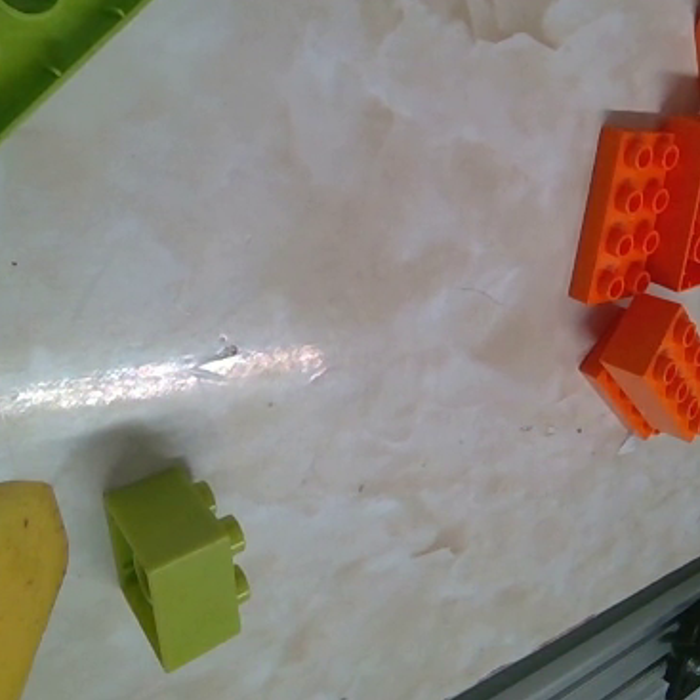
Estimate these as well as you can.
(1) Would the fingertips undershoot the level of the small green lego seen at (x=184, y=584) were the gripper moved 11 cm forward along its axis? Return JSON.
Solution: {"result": false}
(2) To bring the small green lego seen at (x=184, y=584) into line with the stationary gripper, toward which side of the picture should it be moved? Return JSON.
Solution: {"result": "right"}
